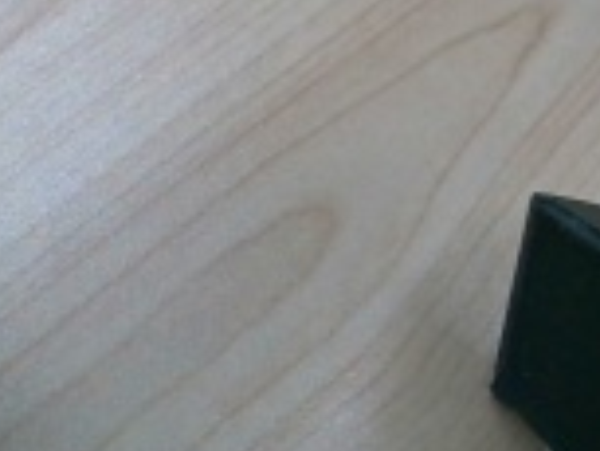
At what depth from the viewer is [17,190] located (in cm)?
10.6

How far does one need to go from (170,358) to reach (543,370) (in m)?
0.040

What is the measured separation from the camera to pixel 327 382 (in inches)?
4.07

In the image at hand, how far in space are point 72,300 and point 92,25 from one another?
0.042 metres

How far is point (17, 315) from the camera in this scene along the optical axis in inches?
3.87

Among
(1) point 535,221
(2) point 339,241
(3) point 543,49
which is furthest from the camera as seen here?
(3) point 543,49

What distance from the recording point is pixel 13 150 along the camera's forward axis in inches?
4.27

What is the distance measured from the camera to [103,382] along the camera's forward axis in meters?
0.097

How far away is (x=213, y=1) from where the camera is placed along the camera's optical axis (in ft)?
0.412

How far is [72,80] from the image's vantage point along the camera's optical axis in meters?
0.115

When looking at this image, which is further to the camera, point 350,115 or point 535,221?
point 350,115

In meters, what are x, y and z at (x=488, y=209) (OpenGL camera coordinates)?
(0.024, 0.002, -0.118)

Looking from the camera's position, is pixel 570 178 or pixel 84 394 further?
pixel 570 178

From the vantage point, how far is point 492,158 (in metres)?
0.122

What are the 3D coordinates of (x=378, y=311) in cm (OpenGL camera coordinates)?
(0.9, -1.1, -10.9)

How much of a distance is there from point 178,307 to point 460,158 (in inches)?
1.74

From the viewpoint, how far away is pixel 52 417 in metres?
0.094

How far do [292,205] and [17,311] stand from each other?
3.8 centimetres

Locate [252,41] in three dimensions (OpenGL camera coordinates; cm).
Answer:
(-0.7, 2.6, -12.4)

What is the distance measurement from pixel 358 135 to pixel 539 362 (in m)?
0.042

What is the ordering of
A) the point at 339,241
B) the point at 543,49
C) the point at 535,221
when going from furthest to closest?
the point at 543,49 > the point at 339,241 > the point at 535,221

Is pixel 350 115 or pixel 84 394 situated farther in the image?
pixel 350 115
